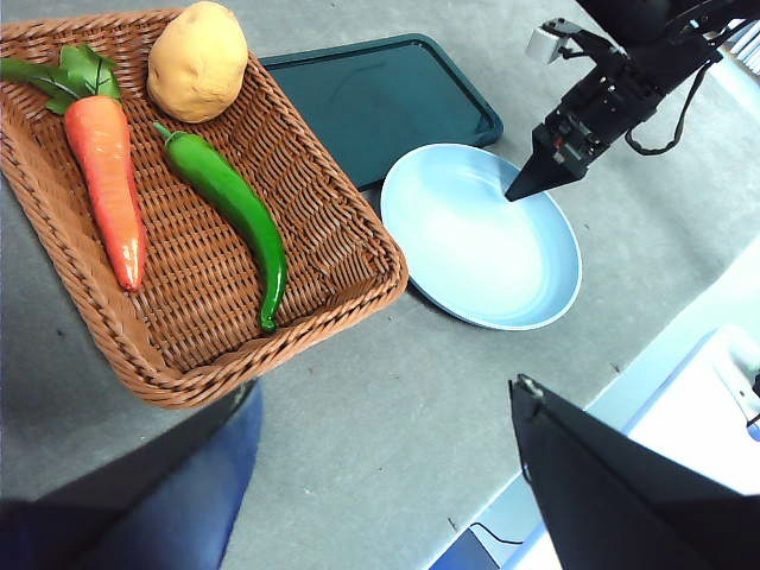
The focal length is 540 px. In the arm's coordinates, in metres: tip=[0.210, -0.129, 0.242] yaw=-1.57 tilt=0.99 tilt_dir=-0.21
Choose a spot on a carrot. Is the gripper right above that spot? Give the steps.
Carrot: pixel (105, 178)
Going straight down, the gripper lands at: (266, 545)
Offset right in the image ≈ -0.135 m
Offset up in the image ≈ 0.199 m
Image right, in the arm's axes = (cos(yaw), sin(yaw)) = (cos(-1.57), sin(-1.57)) = (0.001, -1.000)
Image up, in the arm's axes = (-sin(yaw), cos(yaw)) = (1.000, 0.001)
Move = offset right · image right + offset up · image up = -0.135 · (0.001, -1.000) + 0.199 · (1.000, 0.001) = (0.199, 0.135) m
New position = tip + move = (0.210, -0.129) + (0.199, 0.135) = (0.409, 0.006) m
Distance to move = √(0.199² + 0.135²) = 0.240 m
Lined up (within 0.02 m)? 0.240 ≥ 0.02, so no
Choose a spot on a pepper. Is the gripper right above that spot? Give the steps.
Pepper: pixel (232, 202)
Going straight down, the gripper lands at: (266, 545)
Offset right in the image ≈ -0.057 m
Offset up in the image ≈ 0.208 m
Image right, in the arm's axes = (cos(yaw), sin(yaw)) = (cos(-1.57), sin(-1.57)) = (0.001, -1.000)
Image up, in the arm's axes = (-sin(yaw), cos(yaw)) = (1.000, 0.001)
Move = offset right · image right + offset up · image up = -0.057 · (0.001, -1.000) + 0.208 · (1.000, 0.001) = (0.208, 0.057) m
New position = tip + move = (0.210, -0.129) + (0.208, 0.057) = (0.418, -0.072) m
Distance to move = √(0.208² + 0.057²) = 0.216 m
Lined up (within 0.02 m)? 0.216 ≥ 0.02, so no
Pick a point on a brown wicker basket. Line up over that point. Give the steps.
Brown wicker basket: pixel (346, 279)
Going straight down, the gripper lands at: (266, 545)
Offset right in the image ≈ 0.031 m
Offset up in the image ≈ 0.172 m
Image right, in the arm's axes = (cos(yaw), sin(yaw)) = (cos(-1.57), sin(-1.57)) = (0.001, -1.000)
Image up, in the arm's axes = (-sin(yaw), cos(yaw)) = (1.000, 0.001)
Move = offset right · image right + offset up · image up = 0.031 · (0.001, -1.000) + 0.172 · (1.000, 0.001) = (0.172, -0.031) m
New position = tip + move = (0.210, -0.129) + (0.172, -0.031) = (0.382, -0.160) m
Distance to move = √(0.172² + (-0.031)²) = 0.175 m
Lined up already (within 0.02 m)? 0.175 ≥ 0.02, so no
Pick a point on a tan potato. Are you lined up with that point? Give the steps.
Tan potato: pixel (198, 61)
Going straight down, the gripper lands at: (266, 545)
Offset right in the image ≈ -0.096 m
Offset up in the image ≈ 0.291 m
Image right, in the arm's axes = (cos(yaw), sin(yaw)) = (cos(-1.57), sin(-1.57)) = (0.001, -1.000)
Image up, in the arm's axes = (-sin(yaw), cos(yaw)) = (1.000, 0.001)
Move = offset right · image right + offset up · image up = -0.096 · (0.001, -1.000) + 0.291 · (1.000, 0.001) = (0.291, 0.096) m
New position = tip + move = (0.210, -0.129) + (0.291, 0.096) = (0.501, -0.033) m
Distance to move = √(0.291² + 0.096²) = 0.306 m
Lined up (within 0.02 m)? 0.306 ≥ 0.02, so no
